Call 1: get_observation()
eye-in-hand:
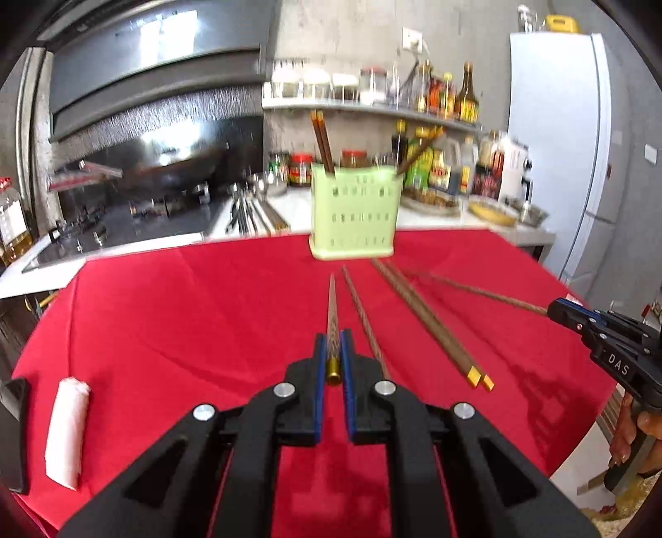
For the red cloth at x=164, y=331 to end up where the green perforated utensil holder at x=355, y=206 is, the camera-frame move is 23.4 cm to the right, 17.2 cm up and 12.1 cm forward.
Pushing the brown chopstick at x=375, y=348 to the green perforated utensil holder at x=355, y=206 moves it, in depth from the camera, farther
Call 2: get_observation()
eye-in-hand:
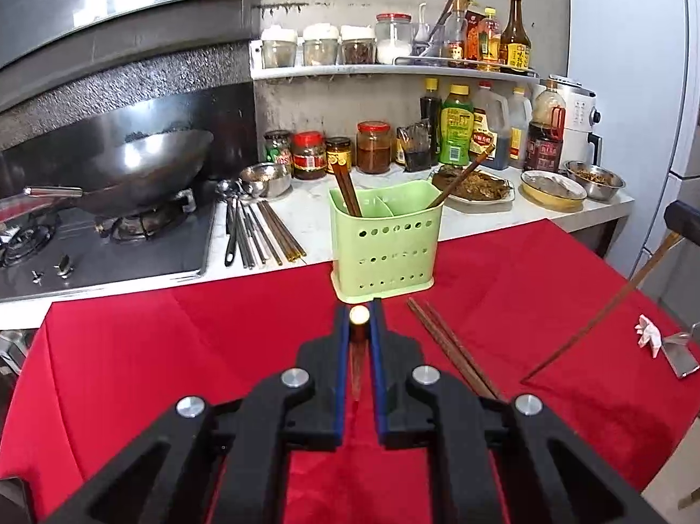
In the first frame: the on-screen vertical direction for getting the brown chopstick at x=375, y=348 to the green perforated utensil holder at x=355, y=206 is up
